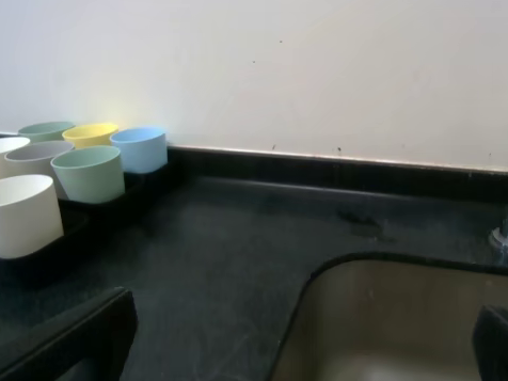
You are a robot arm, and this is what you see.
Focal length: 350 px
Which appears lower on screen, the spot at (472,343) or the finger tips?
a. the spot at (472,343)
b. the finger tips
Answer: a
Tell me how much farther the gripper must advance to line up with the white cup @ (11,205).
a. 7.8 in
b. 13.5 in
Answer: a
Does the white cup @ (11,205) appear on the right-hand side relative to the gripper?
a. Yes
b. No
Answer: b
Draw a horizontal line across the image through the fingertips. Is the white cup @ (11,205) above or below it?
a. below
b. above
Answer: b
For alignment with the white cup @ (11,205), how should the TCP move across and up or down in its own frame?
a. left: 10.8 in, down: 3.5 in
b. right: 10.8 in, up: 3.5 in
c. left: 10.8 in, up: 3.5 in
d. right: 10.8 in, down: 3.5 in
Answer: a
